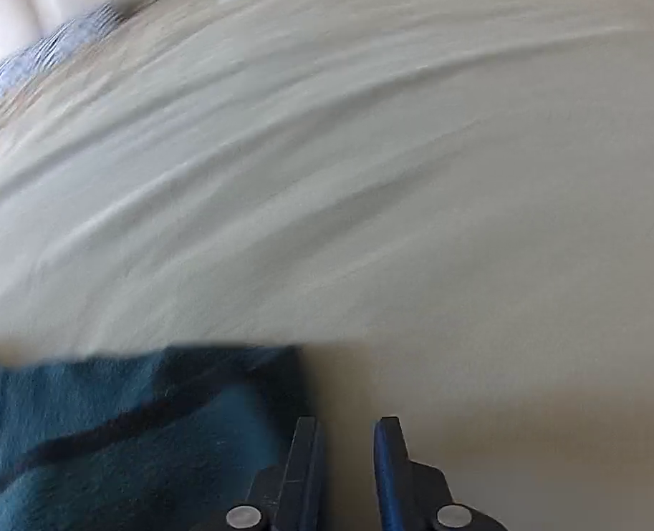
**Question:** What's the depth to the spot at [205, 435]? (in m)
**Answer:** 0.169m from the camera.

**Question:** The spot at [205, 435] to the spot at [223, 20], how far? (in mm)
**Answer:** Just about 757mm.

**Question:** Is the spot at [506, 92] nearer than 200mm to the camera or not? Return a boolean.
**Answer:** false

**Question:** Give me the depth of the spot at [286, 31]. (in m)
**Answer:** I'd say 0.535m.

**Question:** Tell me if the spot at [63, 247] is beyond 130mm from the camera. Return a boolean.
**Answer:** true

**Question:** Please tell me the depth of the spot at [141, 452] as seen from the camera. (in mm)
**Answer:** It's roughly 168mm from the lens.

